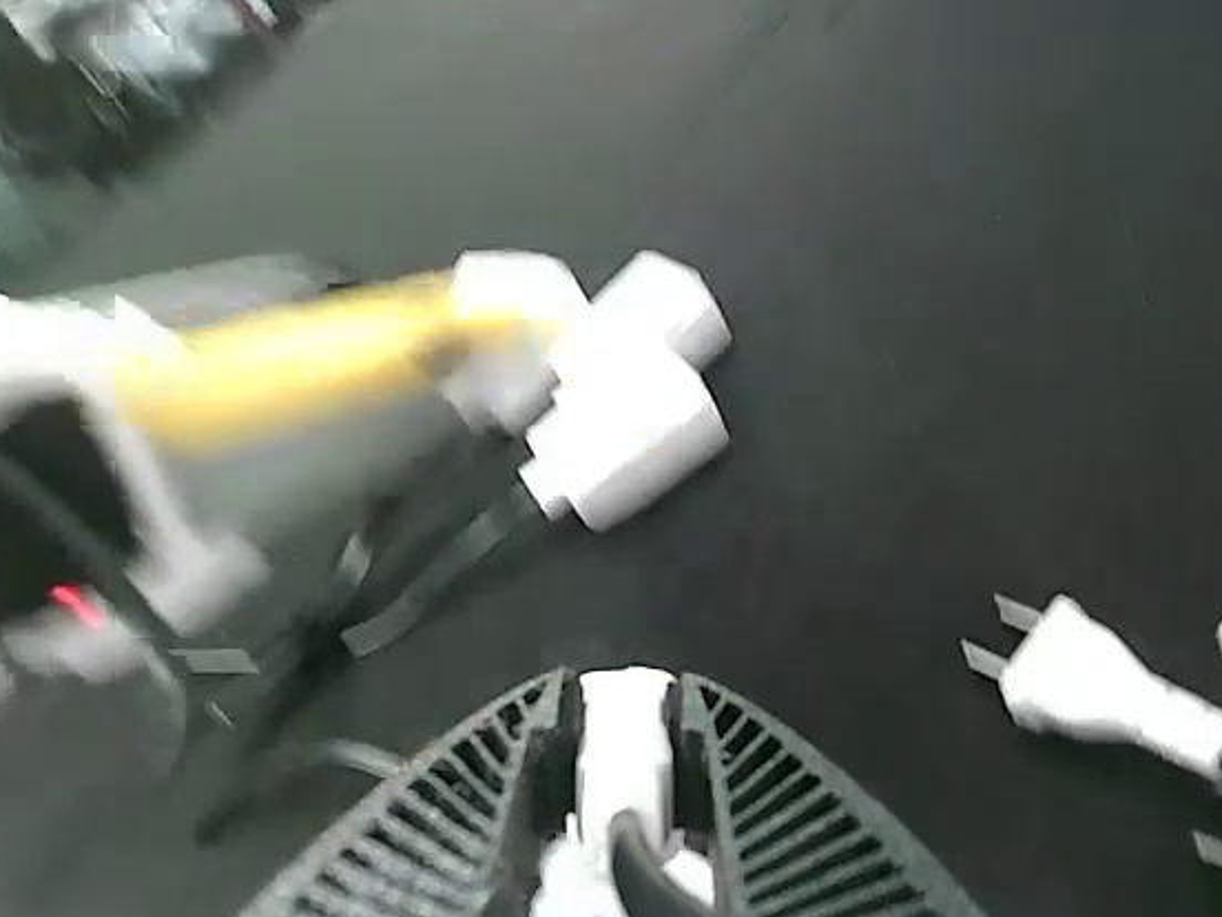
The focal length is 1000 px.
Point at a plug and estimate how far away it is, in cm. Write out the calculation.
Pixel: (1072, 681)
Edge pixels: (1069, 737), (1132, 651)
Apparent span = √((1132 − 1069)² + (737 − 651)²) = 107 px
Physical span ≈ 2.1 cm
Distance from the camera = focal length × physical span / apparent span = 1000 × 2.1 / 107 = 19.6 cm
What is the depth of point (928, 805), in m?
0.200
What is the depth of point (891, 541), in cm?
23.5
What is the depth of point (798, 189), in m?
0.314
